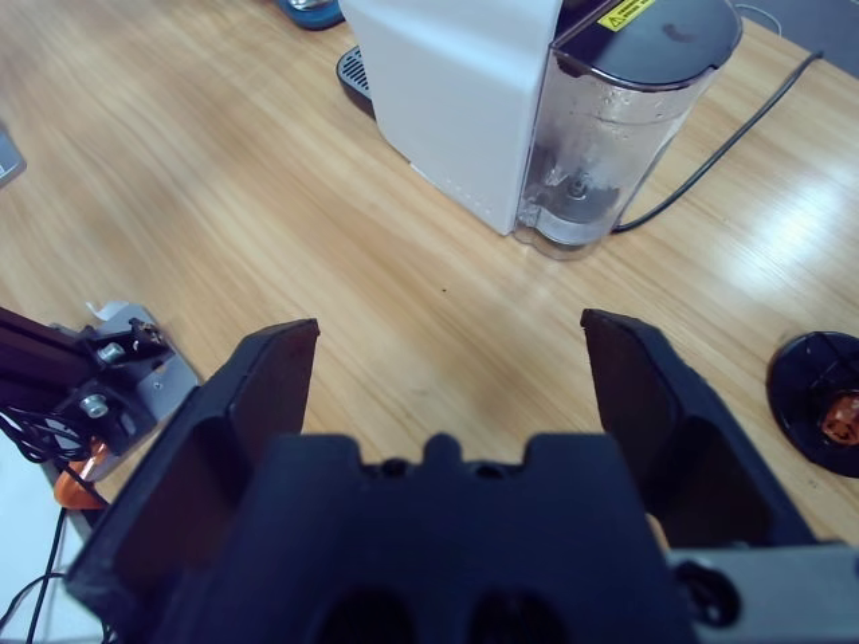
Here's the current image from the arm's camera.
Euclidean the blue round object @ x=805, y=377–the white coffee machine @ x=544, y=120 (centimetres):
27.0
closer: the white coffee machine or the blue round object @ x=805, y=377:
white coffee machine
